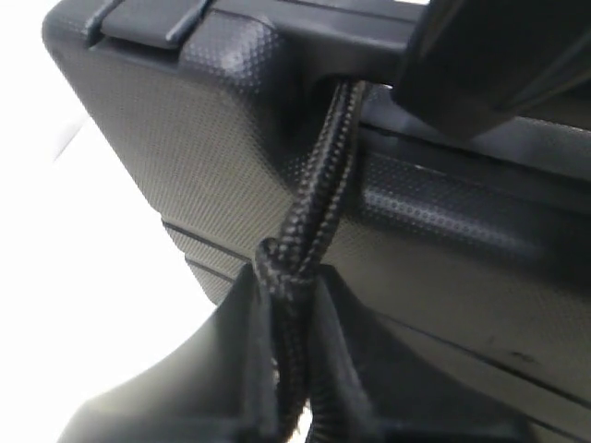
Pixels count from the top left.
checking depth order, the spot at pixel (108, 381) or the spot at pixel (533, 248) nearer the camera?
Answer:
the spot at pixel (533, 248)
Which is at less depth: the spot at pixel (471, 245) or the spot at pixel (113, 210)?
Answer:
the spot at pixel (471, 245)
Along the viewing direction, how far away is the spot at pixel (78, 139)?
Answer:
0.473 m
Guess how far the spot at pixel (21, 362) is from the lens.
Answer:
0.369 m
